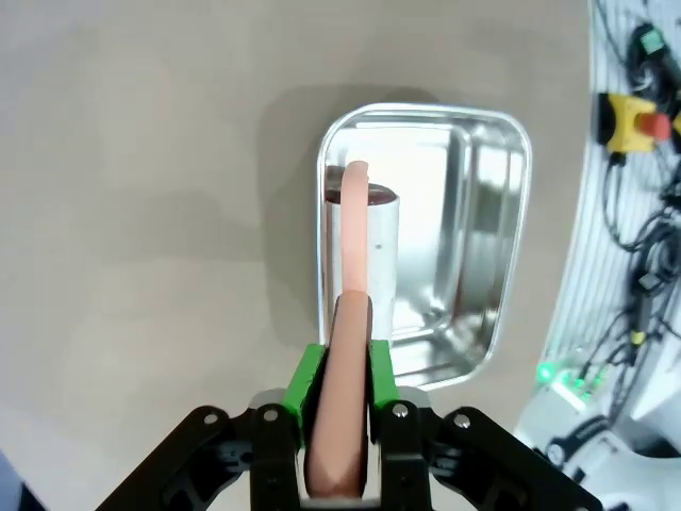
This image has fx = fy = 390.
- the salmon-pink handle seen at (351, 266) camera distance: 7 in
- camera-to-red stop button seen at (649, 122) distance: 14 in
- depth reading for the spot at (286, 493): 3 in
